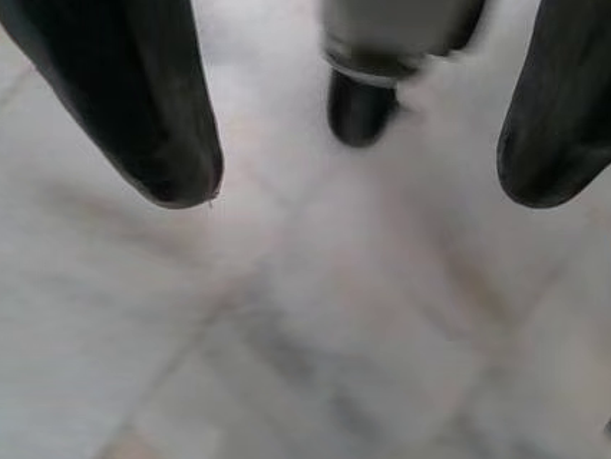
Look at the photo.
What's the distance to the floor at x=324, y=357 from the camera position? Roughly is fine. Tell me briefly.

60 centimeters from the camera.

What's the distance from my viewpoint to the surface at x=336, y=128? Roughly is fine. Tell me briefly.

The surface at x=336, y=128 sits about 58 centimeters away.

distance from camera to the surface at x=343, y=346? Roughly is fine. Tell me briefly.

60 centimeters or so.

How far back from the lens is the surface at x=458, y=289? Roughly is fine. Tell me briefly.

Roughly 59 centimeters from the viewpoint.

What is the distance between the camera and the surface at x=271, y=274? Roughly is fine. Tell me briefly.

Looks like 60 centimeters.

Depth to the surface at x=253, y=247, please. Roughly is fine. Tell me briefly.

I'd say 60 centimeters.

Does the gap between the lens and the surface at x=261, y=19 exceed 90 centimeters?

nope

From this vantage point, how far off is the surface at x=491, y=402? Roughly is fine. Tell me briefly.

Approximately 59 centimeters.

